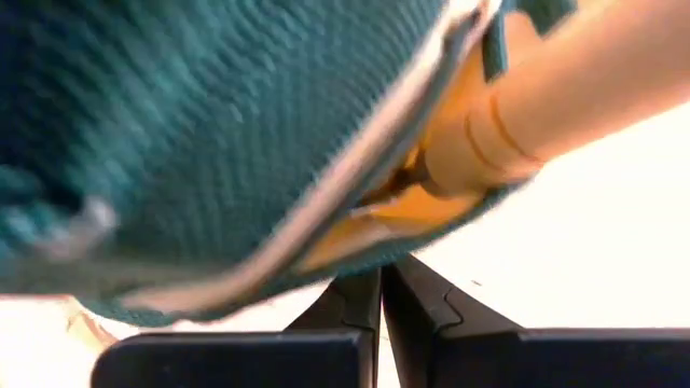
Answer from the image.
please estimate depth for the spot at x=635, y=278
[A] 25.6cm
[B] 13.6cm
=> [B]
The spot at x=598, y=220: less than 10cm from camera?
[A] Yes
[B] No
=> [B]
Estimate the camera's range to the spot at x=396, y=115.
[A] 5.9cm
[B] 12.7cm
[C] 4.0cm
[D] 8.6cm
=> [A]
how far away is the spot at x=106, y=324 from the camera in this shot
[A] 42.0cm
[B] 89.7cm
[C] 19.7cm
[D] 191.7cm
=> [C]
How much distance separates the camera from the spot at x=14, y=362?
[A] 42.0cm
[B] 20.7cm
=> [B]
